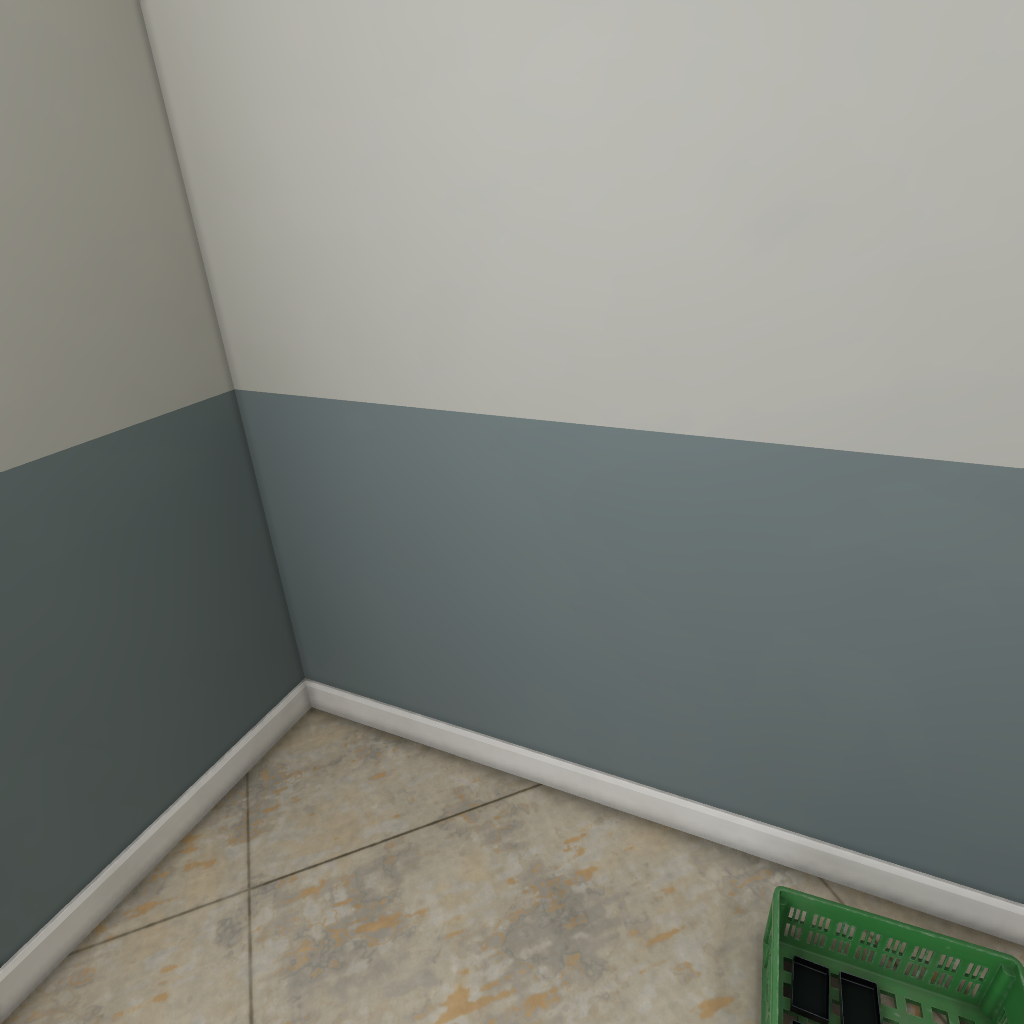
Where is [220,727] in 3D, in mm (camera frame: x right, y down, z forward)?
(-759, 561, 1651)

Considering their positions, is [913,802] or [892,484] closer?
[892,484]

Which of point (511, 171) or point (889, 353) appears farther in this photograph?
point (511, 171)

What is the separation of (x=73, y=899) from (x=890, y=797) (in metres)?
1.706

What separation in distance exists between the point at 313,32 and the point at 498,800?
1685mm

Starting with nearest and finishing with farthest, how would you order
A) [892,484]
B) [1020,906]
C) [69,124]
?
[892,484] → [69,124] → [1020,906]

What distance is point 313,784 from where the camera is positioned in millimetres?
1702

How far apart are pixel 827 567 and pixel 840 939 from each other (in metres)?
0.741

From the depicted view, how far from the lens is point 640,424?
114.8 cm

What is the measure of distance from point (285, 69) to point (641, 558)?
3.658 ft

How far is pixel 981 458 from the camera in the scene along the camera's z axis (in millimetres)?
952

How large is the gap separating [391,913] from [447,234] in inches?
55.41

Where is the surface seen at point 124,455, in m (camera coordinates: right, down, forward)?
(-0.795, -0.116, 1.301)

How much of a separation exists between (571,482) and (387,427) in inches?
16.97

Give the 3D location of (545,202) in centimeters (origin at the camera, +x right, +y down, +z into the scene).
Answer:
(5.6, -51.3, 105.1)

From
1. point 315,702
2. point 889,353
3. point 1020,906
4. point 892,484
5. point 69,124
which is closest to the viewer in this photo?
point 889,353

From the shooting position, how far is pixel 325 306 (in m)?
1.319

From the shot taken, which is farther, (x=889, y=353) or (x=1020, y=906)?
(x=1020, y=906)

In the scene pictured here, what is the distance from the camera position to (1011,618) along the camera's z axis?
40.61 inches

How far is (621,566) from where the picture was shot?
1296 mm

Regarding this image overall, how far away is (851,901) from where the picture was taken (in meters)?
1.367

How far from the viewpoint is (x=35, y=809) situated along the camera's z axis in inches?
48.90

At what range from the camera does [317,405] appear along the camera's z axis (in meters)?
1.444
